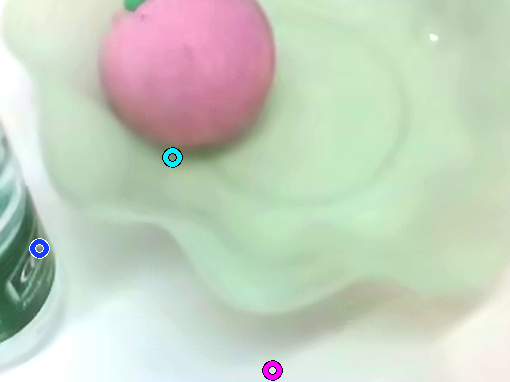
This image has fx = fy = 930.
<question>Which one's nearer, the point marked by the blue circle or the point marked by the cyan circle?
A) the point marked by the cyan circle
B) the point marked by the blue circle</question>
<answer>B</answer>
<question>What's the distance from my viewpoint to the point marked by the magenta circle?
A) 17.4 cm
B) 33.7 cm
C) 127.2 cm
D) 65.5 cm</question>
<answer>B</answer>
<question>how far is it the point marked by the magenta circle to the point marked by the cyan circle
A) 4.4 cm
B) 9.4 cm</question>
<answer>B</answer>
